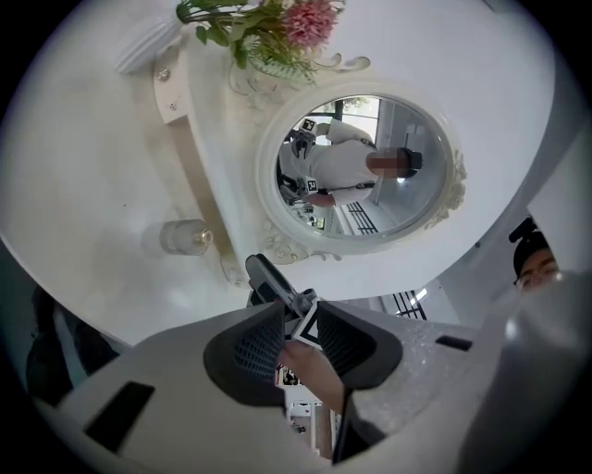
<question>Let me know how far beyond point (175, 270) point (241, 257) sits along the viewing direction. Report lengths in inches. Answer in JSON.</question>
<answer>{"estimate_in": 6.0}</answer>
<question>Let me know how far beyond the bottle at (184, 238) point (229, 280) sits along the viewing direction. Report lengths in inches. Answer in JSON.</question>
<answer>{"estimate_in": 9.2}</answer>
<question>Let me know how far beyond point (243, 323) point (203, 259) sits along the viewing direction. Report lengths in inches. Answer in JSON.</question>
<answer>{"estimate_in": 10.1}</answer>
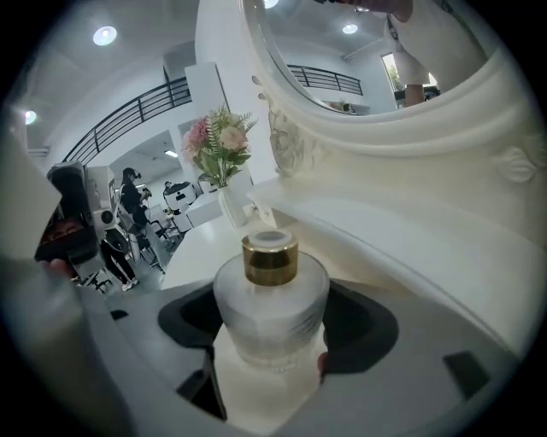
<question>Let me know how far beyond point (332, 188) point (231, 153) sits along the viewing direction. Report lengths in inches. Answer in JSON.</question>
<answer>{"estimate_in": 1.9}</answer>
<question>Let me know how far beyond point (374, 126) point (320, 187) sits along the viewing direction. Report lengths in inches. Answer in JSON.</question>
<answer>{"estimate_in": 4.5}</answer>
<question>Let me know how far beyond point (333, 196) point (194, 190) sits along the viewing direction. Report lengths in inches. Answer in JSON.</question>
<answer>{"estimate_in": 79.9}</answer>
